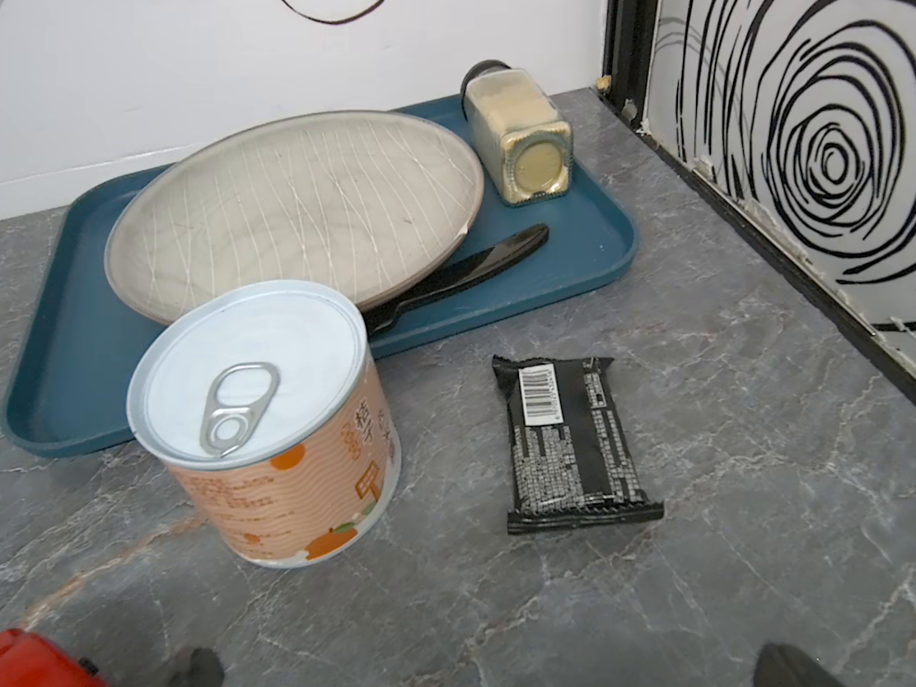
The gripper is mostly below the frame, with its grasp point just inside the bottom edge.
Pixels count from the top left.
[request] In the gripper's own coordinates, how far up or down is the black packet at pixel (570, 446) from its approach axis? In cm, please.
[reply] 3.1 centimetres down
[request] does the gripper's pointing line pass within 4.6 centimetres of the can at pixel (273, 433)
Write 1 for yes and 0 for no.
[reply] 0
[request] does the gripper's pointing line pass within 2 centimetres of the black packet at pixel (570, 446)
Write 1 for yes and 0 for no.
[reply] 0
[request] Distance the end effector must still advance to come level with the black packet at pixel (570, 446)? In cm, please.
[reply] 10.9 centimetres
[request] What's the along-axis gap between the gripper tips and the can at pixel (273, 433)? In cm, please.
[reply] 7.3 centimetres
